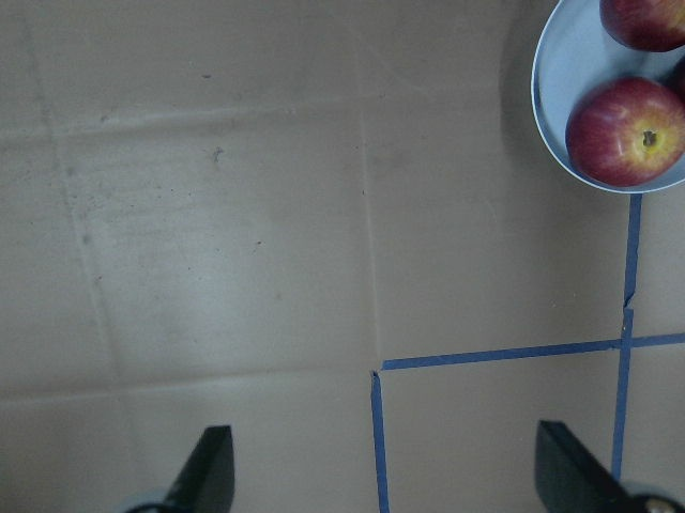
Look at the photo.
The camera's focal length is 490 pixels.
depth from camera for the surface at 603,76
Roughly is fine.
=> Depth: 40 centimeters.
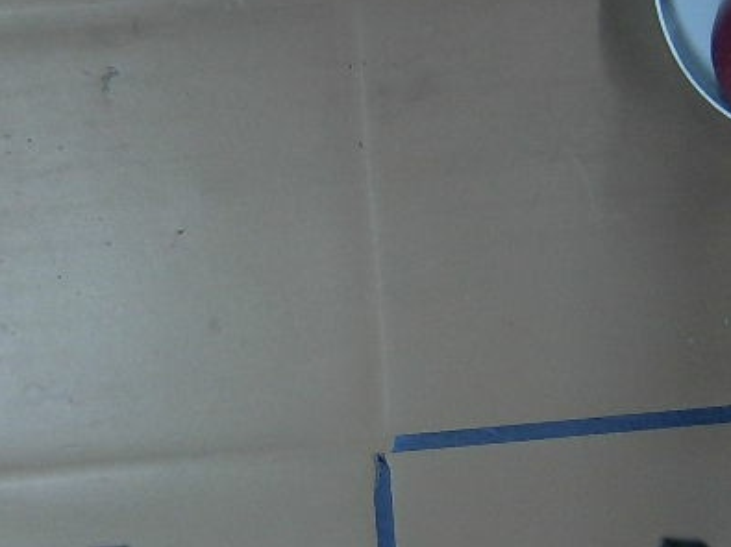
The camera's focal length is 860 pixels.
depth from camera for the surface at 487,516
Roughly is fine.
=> Depth: 49 centimeters.
